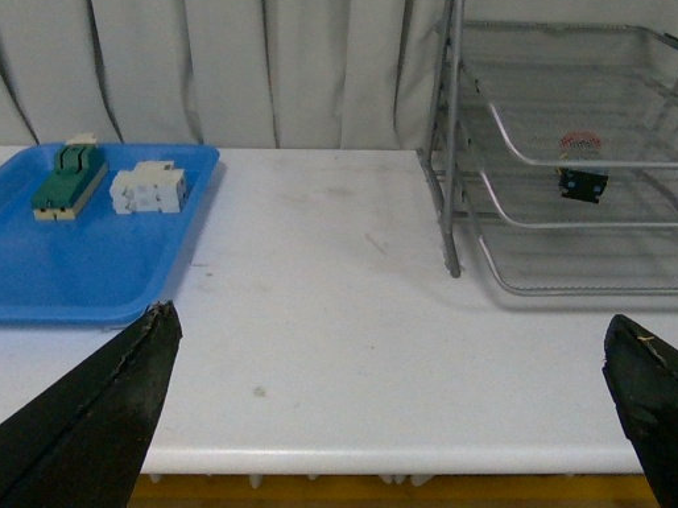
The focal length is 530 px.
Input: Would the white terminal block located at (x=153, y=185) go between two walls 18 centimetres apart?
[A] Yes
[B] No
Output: [A] Yes
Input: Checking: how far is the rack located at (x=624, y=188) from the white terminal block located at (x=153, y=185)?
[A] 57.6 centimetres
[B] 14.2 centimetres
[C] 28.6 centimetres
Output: [A] 57.6 centimetres
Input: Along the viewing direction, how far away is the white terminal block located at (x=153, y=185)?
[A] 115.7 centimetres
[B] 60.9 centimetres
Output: [B] 60.9 centimetres
